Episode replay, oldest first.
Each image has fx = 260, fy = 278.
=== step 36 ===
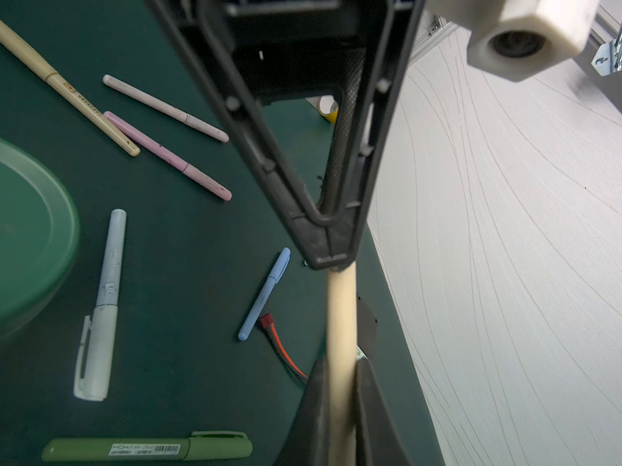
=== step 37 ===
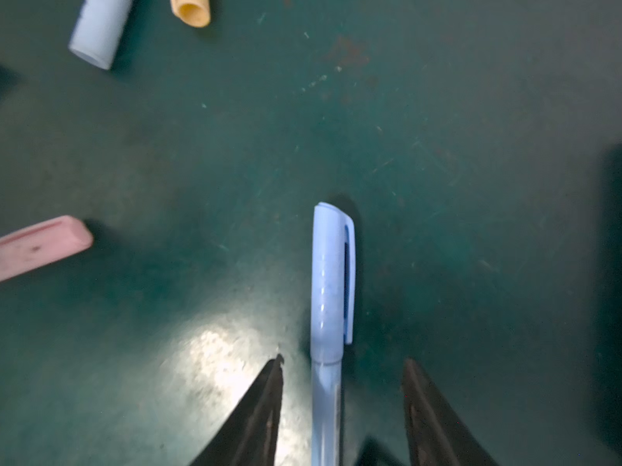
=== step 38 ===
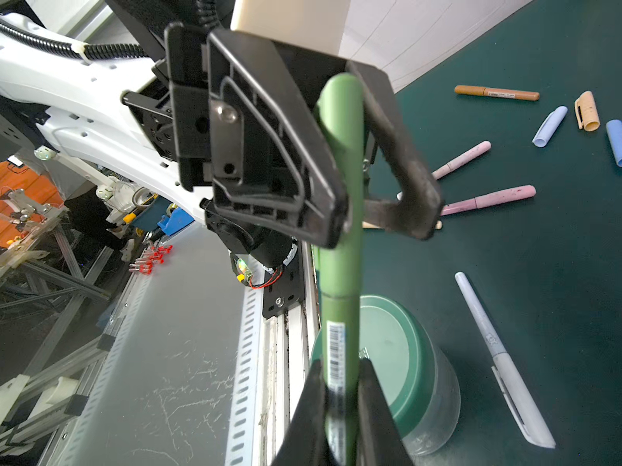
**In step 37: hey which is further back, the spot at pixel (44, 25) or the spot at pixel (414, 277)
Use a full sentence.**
Of the two, the spot at pixel (44, 25) and the spot at pixel (414, 277), the farther is the spot at pixel (44, 25).

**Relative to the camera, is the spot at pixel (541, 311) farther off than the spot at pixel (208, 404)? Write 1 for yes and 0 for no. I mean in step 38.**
0

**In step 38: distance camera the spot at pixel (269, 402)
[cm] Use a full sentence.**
The distance between the camera and the spot at pixel (269, 402) comes out to 31.9 cm.

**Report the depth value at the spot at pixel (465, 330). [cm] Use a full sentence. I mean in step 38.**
The estimated depth of the spot at pixel (465, 330) from the camera is 23.5 cm.

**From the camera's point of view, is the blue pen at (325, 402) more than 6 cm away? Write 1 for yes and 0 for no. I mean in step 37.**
1

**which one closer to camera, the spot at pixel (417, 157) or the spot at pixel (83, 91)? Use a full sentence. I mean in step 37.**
Of the spot at pixel (417, 157) and the spot at pixel (83, 91), the one in front from the camera's view is the spot at pixel (417, 157).

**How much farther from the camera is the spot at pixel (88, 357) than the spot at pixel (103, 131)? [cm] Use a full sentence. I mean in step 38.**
Relative to the camera, the spot at pixel (88, 357) is deeper than the spot at pixel (103, 131) by 33.0 cm.

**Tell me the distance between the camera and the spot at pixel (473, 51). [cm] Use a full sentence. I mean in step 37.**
The spot at pixel (473, 51) appears at a camera distance of 10.7 cm.

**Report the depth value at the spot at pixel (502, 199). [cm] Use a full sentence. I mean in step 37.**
The picture puts the spot at pixel (502, 199) at a depth of 10.5 cm.

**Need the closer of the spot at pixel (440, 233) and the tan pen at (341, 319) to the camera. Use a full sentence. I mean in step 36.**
Between the spot at pixel (440, 233) and the tan pen at (341, 319), the lens is nearest to the tan pen at (341, 319).

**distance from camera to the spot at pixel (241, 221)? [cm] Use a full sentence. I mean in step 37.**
The z-distance from the camera to the spot at pixel (241, 221) is 12.2 cm.

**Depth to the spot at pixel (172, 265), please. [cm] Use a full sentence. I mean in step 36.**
The camera is separated from the spot at pixel (172, 265) by 27.2 cm.

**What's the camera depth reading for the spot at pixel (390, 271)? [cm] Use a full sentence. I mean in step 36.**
Relative to the camera, the spot at pixel (390, 271) sits at a depth of 65.0 cm.

